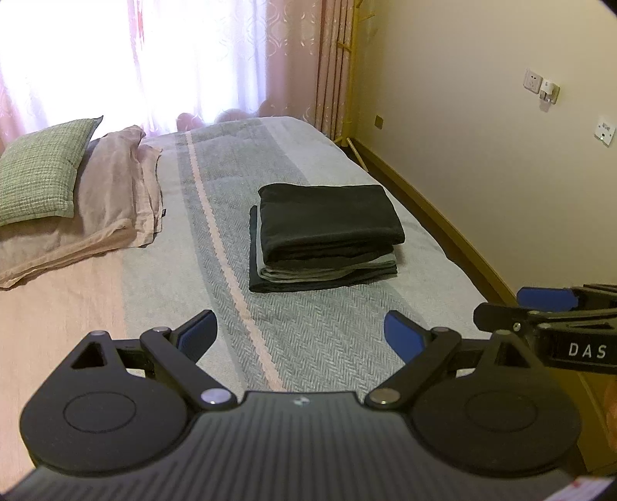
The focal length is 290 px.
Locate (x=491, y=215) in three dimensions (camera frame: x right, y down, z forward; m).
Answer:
(1.064, -0.169, 1.366)

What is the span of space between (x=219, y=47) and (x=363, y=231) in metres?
1.52

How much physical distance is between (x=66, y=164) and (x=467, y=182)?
1.84m

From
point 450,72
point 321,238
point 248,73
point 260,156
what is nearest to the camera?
point 321,238

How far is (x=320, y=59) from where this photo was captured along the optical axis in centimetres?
165.6

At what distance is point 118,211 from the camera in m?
0.65

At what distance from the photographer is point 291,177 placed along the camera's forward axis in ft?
3.09

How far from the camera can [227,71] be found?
1502 mm

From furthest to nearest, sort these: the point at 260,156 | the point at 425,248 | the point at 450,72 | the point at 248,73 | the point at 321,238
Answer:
1. the point at 248,73
2. the point at 450,72
3. the point at 260,156
4. the point at 425,248
5. the point at 321,238

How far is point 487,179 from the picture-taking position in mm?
1325

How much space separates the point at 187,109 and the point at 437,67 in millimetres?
1547

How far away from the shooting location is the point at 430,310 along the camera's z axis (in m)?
0.60

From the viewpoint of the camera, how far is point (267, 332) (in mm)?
569

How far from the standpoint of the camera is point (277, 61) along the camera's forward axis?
1.58m

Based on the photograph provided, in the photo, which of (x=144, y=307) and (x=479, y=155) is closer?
(x=144, y=307)

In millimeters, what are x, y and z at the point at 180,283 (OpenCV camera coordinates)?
(-290, 91, 641)

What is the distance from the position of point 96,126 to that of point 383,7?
1.96m

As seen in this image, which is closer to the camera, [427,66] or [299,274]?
[299,274]

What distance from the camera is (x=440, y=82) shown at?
4.524ft

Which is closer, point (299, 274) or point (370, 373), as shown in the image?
point (370, 373)

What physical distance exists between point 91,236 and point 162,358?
75.2 cm

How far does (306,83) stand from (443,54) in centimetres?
93.0

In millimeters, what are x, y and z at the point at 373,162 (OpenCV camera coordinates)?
(576, -675, 2251)
